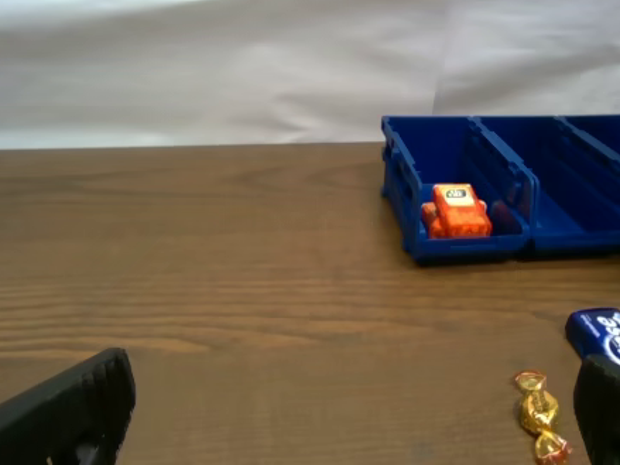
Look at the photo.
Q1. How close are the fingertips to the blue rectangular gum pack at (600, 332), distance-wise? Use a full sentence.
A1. The blue rectangular gum pack at (600, 332) is located 27.6 cm from the end effector's fingertips.

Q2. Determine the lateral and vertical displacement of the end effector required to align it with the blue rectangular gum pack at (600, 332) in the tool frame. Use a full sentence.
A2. The in-plane displacement from the gripper axis to the blue rectangular gum pack at (600, 332) amounts to 16.1 cm to the right and 13.5 cm down.

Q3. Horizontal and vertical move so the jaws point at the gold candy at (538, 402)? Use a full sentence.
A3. Before approaching the gold candy at (538, 402), the arm must first move 10.8 cm to the right and 15.0 cm down.

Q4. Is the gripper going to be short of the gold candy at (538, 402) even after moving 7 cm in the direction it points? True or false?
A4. true

